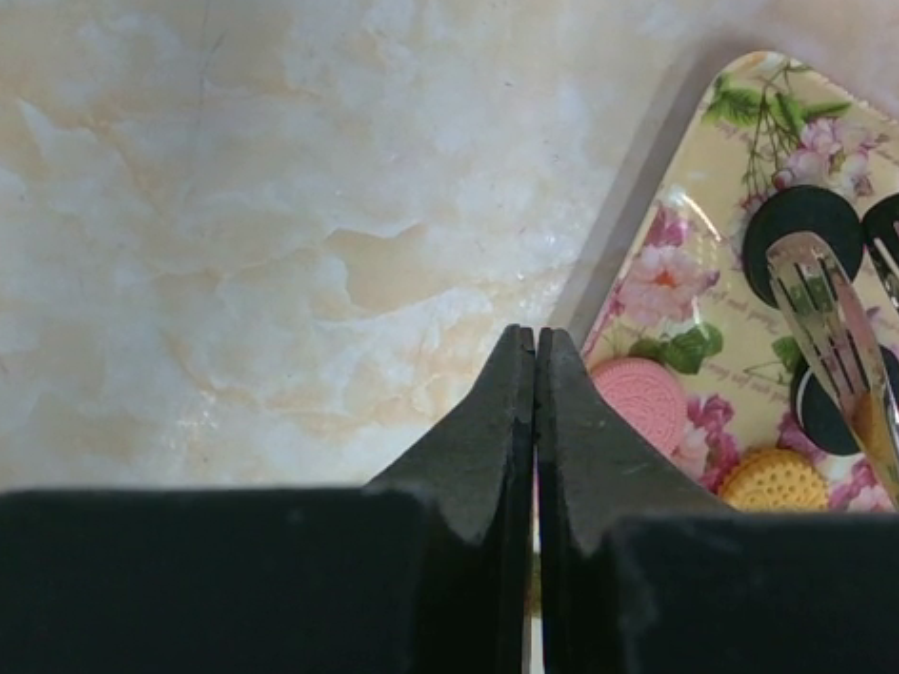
(1) Is the orange cookie seen at 774,484 located at a straight-line distance greater than 10 cm from the gripper's fingertips? (Y/N)
Solution: Y
(2) Relative to the photo, should the floral tray seen at 783,132 be pushed down or up so it arrives at the pink cookie seen at 639,385?
Solution: down
(3) which direction does the pink cookie seen at 639,385 need to be dragged to reach the floral tray seen at 783,132, right or left?
Solution: right
(4) Which way does the black cookie seen at 806,208 have to go in the picture to reach the orange cookie seen at 774,484? Up or down?
Solution: down
(5) Does the gripper lie to the right of the black cookie seen at 806,208 in the frame? (Y/N)
Solution: N
